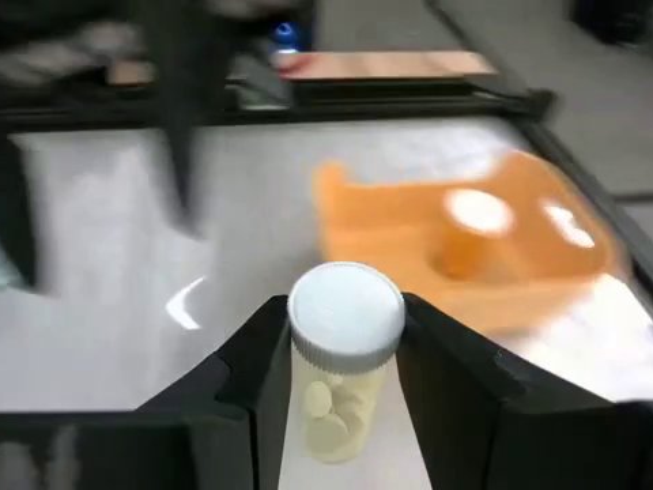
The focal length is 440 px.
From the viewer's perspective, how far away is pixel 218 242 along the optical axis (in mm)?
389

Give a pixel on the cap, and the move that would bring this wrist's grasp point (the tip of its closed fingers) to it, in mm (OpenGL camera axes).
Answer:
(347, 313), offset (-2, 3, 14)

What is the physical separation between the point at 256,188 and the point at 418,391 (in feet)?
1.210

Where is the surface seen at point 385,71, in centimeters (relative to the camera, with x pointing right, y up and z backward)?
(8.1, 23.8, -61.1)

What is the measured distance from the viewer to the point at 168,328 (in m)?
0.329

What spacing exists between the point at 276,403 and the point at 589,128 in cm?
252.6

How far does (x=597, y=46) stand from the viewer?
2.858 meters

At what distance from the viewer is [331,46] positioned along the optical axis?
2.510m

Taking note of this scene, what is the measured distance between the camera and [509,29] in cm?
294.3

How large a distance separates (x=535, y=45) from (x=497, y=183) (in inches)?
114.47

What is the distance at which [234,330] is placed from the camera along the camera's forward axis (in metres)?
0.333

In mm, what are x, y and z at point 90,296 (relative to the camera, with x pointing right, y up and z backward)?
(-186, -40, -341)

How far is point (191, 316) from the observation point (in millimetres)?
338

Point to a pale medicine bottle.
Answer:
(343, 357)

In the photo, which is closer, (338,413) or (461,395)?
(461,395)

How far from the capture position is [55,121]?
47.5 centimetres

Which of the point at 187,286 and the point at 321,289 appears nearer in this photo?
the point at 321,289

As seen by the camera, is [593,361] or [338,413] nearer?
[338,413]
